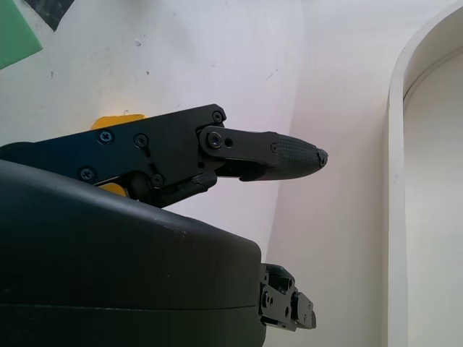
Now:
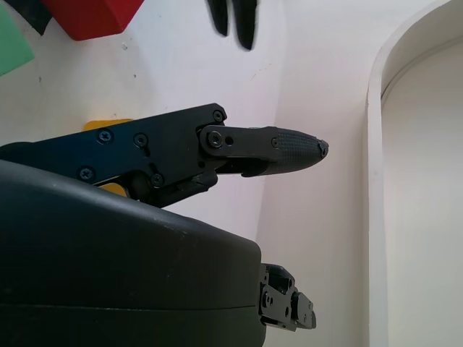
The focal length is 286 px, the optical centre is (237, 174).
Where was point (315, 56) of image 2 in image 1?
[335, 57]
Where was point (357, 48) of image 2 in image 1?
[378, 48]
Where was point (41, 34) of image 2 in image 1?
[54, 29]
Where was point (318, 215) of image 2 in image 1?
[335, 220]
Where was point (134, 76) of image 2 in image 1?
[147, 73]
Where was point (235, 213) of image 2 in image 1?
[248, 215]
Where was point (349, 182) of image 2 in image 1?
[368, 186]
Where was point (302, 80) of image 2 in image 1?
[321, 82]
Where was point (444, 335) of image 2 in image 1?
out of view
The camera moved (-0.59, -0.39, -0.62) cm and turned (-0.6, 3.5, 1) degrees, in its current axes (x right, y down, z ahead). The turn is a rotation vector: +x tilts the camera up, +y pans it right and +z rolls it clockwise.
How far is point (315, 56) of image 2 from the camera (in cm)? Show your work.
In image 1: (335, 57)
Lens distortion: small
Without the rotation = (335, 57) rotated by (0.6, -3.5, -1) degrees = (314, 54)
Disparity in y = 54 − 56 = -2 px, too small to triangulate
Depth ≈ 116.2 cm
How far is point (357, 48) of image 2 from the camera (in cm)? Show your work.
In image 1: (378, 48)
Lens distortion: small
Without the rotation = (378, 48) rotated by (0.6, -3.5, -1) degrees = (355, 46)
Disparity in x = 355 − 357 = -2 px, too small to triangulate
Depth ≈ 112.1 cm
